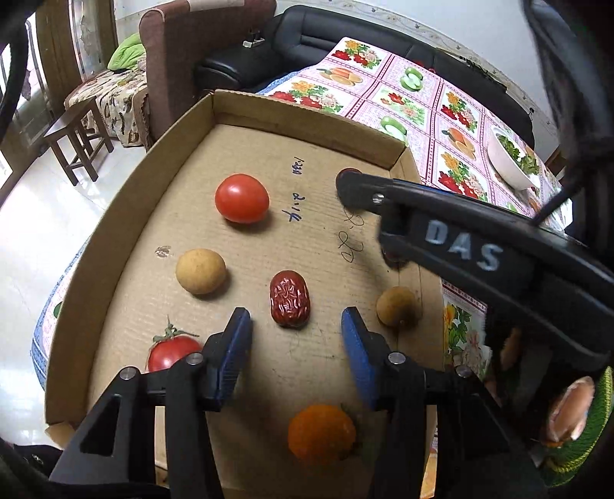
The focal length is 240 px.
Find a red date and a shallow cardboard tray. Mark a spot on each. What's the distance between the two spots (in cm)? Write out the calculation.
Red date: pixel (291, 305), depth ≈ 12.4 cm
Shallow cardboard tray: pixel (124, 290), depth ≈ 12.4 cm
Offset in the image plane ≈ 10.9 cm
Depth offset = 12.4 - 12.4 = 0.0 cm
Total distance = sqrt(offset in the image plane^2 + depth offset^2) = sqrt(10.9^2 + 0.0^2) = 10.9 cm
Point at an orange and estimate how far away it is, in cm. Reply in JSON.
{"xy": [321, 433], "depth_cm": 8.5}
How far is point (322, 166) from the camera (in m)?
0.206
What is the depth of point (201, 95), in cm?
103.1
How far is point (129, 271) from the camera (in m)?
0.131
